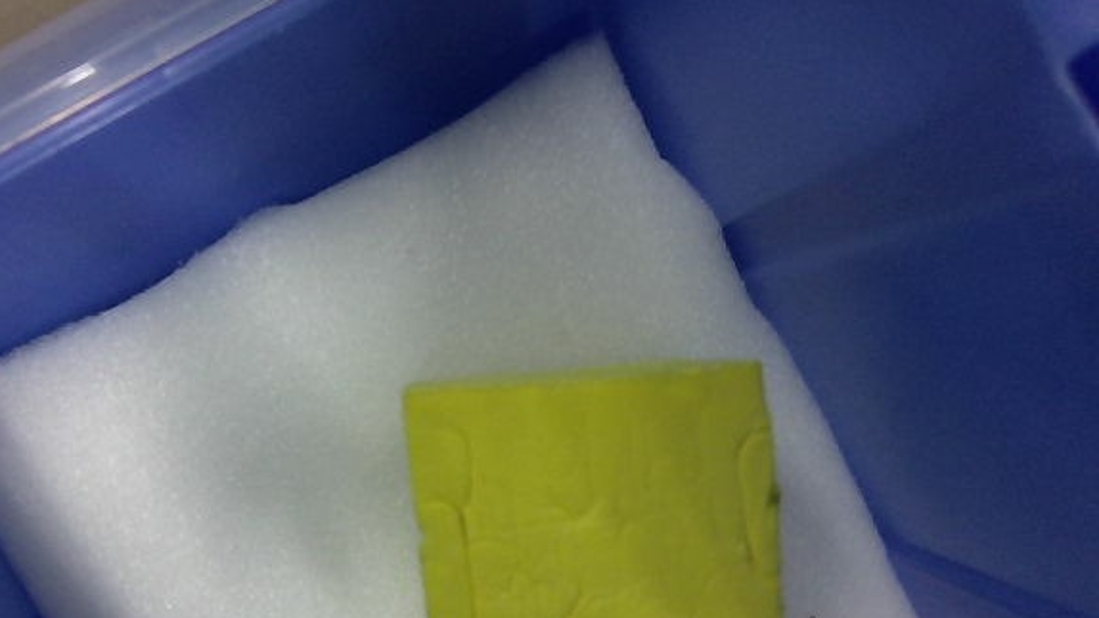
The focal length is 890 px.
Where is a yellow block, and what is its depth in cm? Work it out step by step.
Position in the image: (592, 574)
Edges: (426, 585), (781, 556)
Span in the image = √((781 − 426)² + (585 − 556)²) = 356 px
Actual span ≈ 5.6 cm
Distance = focal length × actual span ÷ span in the image = 890 × 5.6 ÷ 356 = 14.0 cm
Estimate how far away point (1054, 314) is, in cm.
11.5
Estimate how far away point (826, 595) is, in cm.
20.5
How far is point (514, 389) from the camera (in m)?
0.138
